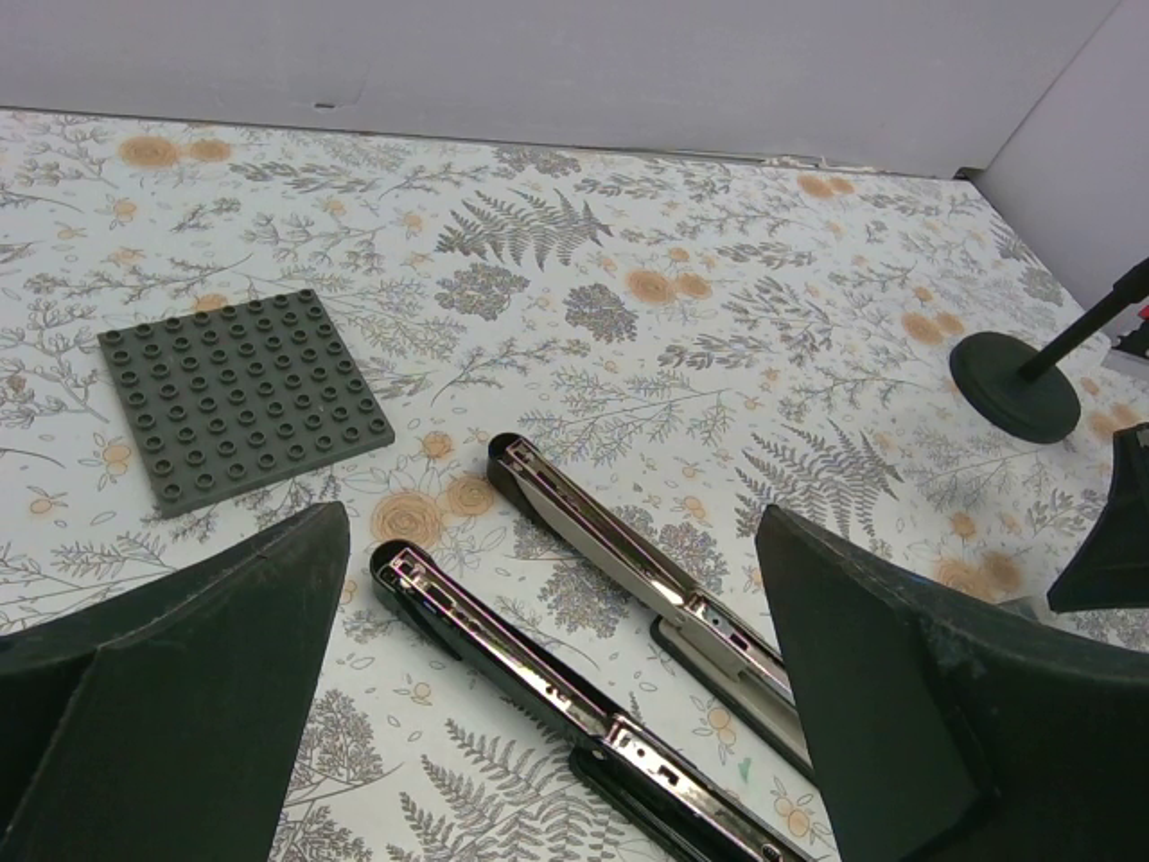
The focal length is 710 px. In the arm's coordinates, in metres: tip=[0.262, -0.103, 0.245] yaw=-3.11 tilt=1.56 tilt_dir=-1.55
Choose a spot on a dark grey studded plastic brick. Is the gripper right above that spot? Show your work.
Dark grey studded plastic brick: pixel (248, 395)
Where the gripper would land: (423, 775)
Gap right in the image ≈ -0.125 m
Gap up in the image ≈ 0.190 m
Image right, in the arm's axes = (cos(yaw), sin(yaw)) = (cos(-3.11), sin(-3.11)) = (-1.000, -0.032)
Image up, in the arm's axes = (-sin(yaw), cos(yaw)) = (0.032, -1.000)
Move = gap right × image right + gap up × image up = -0.125 × (-1.000, -0.032) + 0.190 × (0.032, -1.000) = (0.131, -0.186) m
Goal = tip + move = (0.262, -0.103) + (0.131, -0.186) = (0.393, -0.289) m
Length of the move = √(0.131² + (-0.186)²) = 0.228 m
Lined up (within 0.02 m)? 0.228 ≥ 0.02, so no
